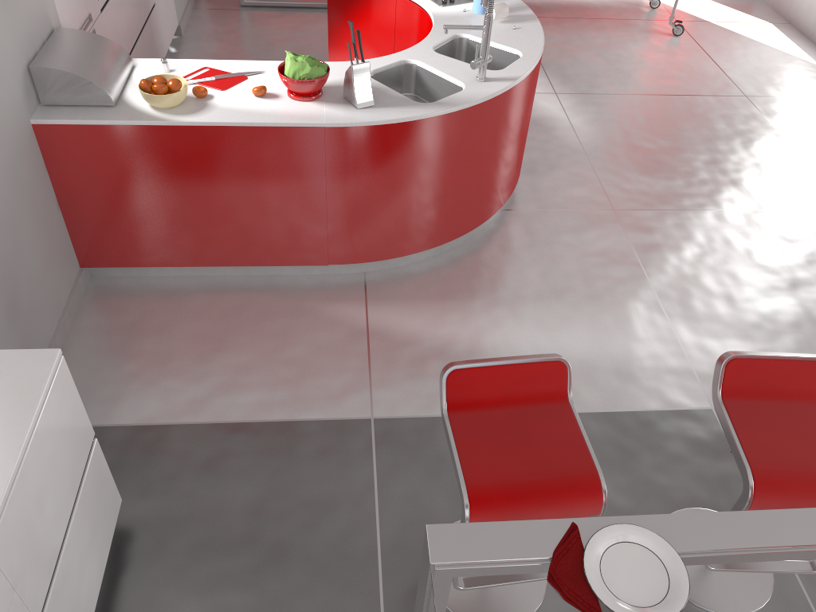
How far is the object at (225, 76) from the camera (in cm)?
326.5
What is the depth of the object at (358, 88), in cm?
311.1
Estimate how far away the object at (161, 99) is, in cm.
304.0
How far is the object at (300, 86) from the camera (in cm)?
315.8
